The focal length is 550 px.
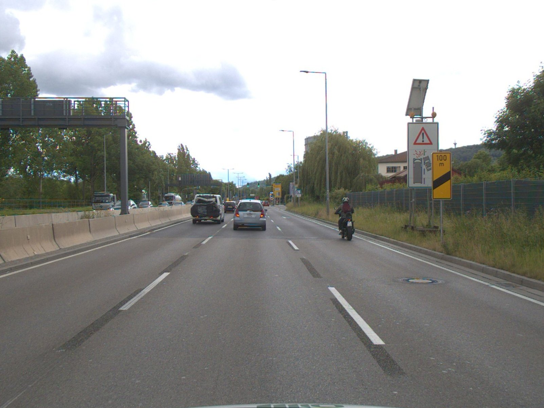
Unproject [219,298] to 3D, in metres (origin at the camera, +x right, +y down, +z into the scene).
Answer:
(-0.83, 1.42, 8.66)

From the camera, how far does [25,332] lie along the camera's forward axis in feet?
21.0

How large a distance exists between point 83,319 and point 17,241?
24.4 feet

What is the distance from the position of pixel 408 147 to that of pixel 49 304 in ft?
53.9

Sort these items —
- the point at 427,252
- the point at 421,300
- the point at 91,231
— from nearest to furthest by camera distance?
the point at 421,300 → the point at 427,252 → the point at 91,231

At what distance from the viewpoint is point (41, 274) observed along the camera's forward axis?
11.3m

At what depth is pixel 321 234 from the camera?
26.5 m

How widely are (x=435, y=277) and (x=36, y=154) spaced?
255 feet

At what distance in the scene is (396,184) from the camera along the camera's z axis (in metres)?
41.1

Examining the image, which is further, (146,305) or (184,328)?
(146,305)

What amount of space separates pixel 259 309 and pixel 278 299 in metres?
0.86

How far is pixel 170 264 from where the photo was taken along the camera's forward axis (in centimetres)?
1331

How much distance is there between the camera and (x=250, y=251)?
16905 millimetres

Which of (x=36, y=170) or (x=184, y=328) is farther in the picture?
(x=36, y=170)

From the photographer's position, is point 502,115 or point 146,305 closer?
point 146,305

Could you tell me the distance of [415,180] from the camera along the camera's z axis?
71.6ft

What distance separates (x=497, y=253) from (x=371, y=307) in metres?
6.25

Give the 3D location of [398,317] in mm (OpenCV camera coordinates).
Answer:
(1706, 1461, 7406)

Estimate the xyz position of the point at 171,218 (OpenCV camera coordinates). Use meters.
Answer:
(-6.89, 0.96, 37.76)

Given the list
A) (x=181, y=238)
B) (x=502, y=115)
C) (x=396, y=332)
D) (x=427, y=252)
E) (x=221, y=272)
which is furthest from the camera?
(x=502, y=115)

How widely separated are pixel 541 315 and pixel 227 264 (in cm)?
742

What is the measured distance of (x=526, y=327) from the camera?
270 inches

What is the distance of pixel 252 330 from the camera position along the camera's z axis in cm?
678
